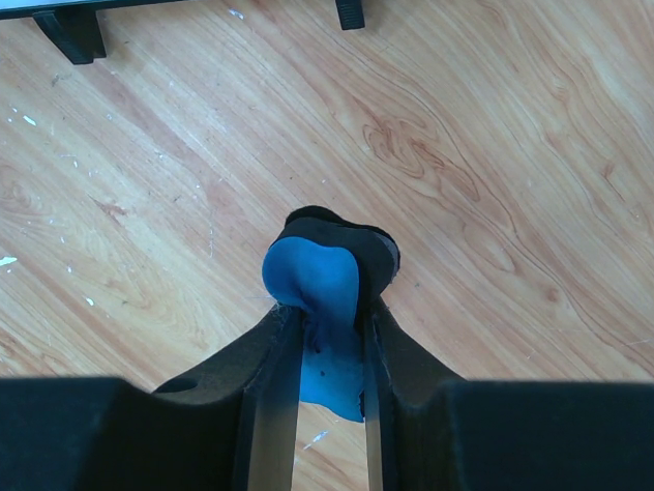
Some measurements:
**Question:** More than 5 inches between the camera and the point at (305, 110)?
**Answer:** Yes

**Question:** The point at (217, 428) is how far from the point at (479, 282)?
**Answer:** Roughly 10.1 inches

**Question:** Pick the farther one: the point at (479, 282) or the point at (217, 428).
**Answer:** The point at (479, 282)

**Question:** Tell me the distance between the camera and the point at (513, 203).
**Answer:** Roughly 10.4 inches

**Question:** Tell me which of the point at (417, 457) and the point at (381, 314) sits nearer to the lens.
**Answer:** The point at (417, 457)

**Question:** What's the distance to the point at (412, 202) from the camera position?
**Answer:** Roughly 10.8 inches

